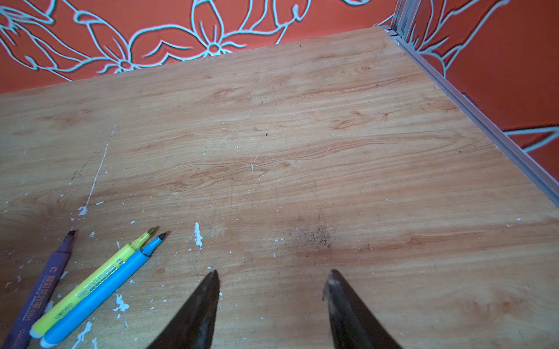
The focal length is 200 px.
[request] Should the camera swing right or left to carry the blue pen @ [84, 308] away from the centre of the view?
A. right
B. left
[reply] A.
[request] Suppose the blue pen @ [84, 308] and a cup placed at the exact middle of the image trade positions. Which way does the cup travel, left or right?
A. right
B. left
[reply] B.
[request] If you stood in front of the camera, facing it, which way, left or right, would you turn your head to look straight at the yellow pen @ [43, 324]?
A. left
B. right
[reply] B.
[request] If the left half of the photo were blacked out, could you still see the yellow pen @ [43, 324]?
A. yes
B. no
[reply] B.
